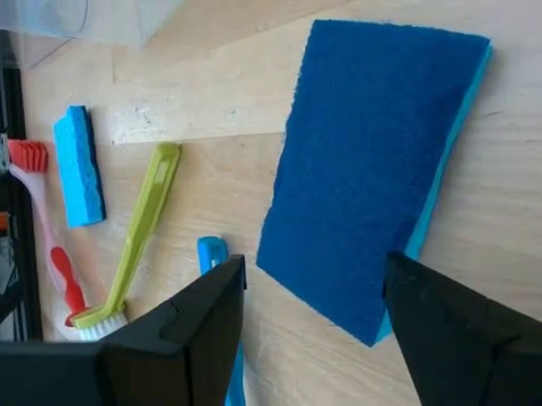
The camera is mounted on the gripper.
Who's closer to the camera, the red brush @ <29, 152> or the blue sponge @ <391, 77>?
blue sponge
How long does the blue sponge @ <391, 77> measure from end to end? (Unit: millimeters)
105
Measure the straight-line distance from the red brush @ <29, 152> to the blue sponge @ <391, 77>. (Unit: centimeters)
44
